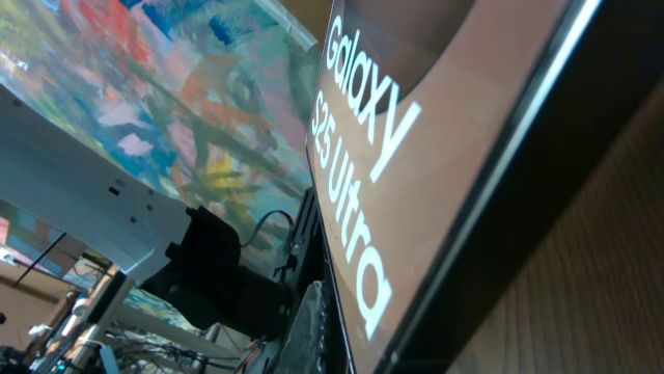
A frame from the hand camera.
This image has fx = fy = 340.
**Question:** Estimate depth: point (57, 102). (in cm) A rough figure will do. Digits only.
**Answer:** 109

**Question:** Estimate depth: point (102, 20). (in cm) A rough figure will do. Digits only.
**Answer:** 82

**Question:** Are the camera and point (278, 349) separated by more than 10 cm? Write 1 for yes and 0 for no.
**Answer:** 1

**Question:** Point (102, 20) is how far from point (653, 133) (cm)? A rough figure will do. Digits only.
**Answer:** 105

